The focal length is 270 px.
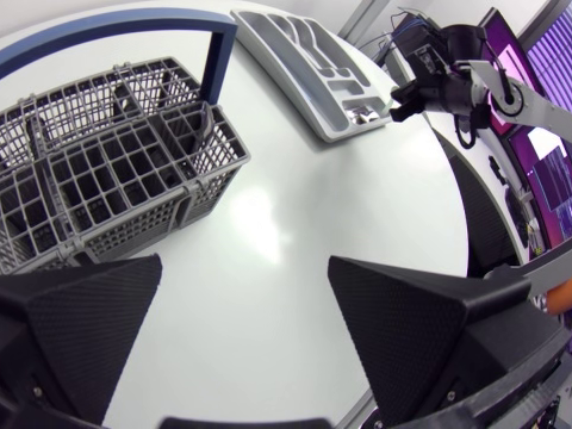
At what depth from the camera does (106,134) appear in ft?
0.541

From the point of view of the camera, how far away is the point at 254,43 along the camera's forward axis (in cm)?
44.9

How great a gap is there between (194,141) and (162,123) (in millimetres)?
31

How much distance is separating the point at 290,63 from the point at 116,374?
22.73 inches

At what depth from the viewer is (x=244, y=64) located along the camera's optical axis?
46.1 cm

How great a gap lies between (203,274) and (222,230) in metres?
0.059

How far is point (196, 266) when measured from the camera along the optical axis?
0.923 feet

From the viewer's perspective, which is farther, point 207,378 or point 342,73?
point 342,73

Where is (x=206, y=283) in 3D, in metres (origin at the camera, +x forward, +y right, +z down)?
(0.280, -0.085, 0.076)

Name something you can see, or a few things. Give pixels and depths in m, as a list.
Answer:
- blue handle (217,64): 0.181 m

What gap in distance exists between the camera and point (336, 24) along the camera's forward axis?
1.044 meters

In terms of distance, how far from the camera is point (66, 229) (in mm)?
132

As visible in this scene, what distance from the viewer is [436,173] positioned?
66.6 centimetres

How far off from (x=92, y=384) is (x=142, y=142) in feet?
0.608

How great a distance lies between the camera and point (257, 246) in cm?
32.8

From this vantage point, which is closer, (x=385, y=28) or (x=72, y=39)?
(x=72, y=39)

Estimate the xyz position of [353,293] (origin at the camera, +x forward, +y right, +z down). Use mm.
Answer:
(100, 27, 31)

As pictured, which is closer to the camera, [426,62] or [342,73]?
[426,62]
